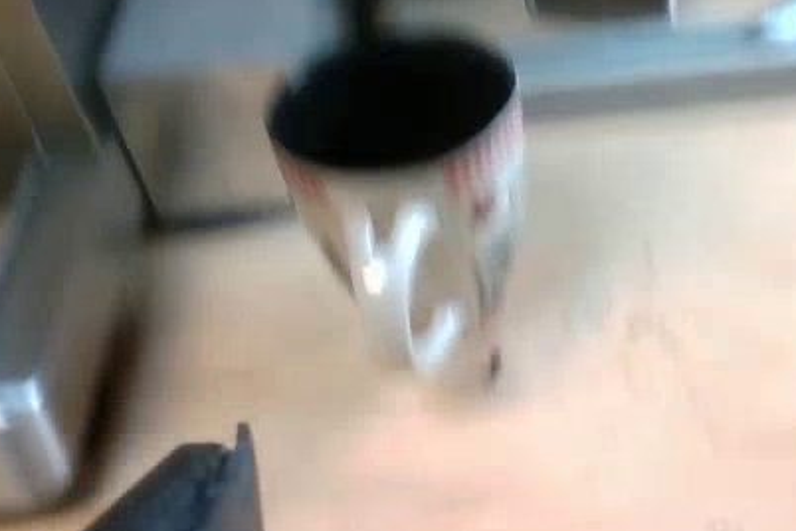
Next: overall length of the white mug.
11.3 cm

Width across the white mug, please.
7.4 cm

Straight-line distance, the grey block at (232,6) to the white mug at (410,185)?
16.9 cm

